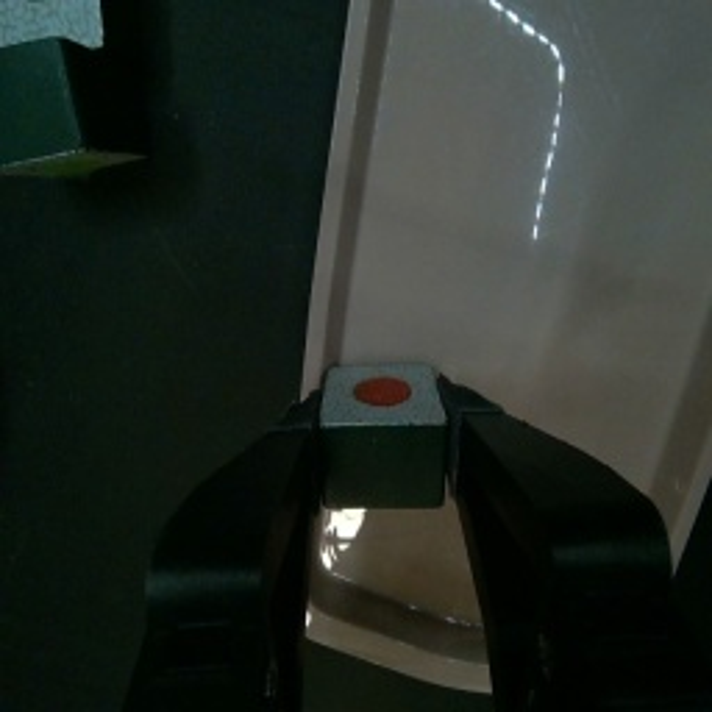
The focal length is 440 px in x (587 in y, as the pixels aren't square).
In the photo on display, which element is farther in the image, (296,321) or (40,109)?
(296,321)

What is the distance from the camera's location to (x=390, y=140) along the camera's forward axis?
14.6 centimetres

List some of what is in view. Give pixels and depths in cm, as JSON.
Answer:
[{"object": "plate", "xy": [488, 251], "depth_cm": 15.1}]

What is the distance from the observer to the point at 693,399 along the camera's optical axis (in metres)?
0.155

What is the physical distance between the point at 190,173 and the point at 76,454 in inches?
4.09

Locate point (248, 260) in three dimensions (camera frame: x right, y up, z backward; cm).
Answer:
(-3.9, 2.7, -15.9)

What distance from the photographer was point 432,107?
143 mm

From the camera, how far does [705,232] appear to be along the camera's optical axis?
144 mm

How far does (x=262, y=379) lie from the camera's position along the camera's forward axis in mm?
169

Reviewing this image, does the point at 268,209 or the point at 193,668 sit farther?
the point at 268,209

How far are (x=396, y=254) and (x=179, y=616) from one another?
0.110m

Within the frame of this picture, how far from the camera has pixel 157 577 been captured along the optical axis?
71 mm

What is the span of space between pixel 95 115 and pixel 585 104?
149 mm

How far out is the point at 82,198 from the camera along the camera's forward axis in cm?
16.0

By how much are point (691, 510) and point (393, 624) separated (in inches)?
4.68

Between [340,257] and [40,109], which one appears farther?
[340,257]

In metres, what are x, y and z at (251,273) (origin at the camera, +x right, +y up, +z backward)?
(-0.038, 0.023, -0.160)

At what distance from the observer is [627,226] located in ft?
0.476
